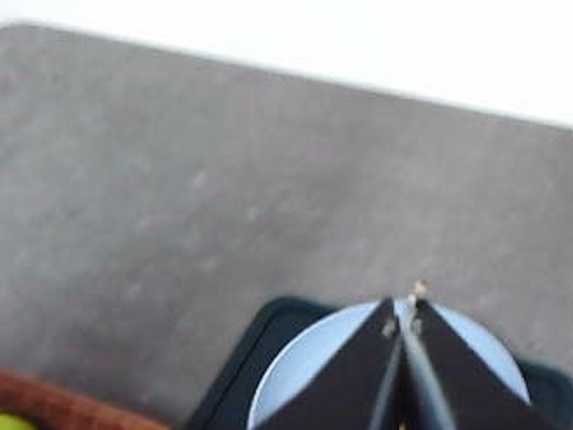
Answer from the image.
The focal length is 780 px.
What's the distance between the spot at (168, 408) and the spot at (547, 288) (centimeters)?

about 31.8 cm

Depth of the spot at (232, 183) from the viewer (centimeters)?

about 79.4 cm

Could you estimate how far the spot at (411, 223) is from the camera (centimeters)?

about 72.0 cm

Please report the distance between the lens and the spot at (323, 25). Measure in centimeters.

about 85.1 cm

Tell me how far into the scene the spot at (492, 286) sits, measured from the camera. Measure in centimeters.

about 65.5 cm

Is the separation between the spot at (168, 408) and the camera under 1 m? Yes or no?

yes

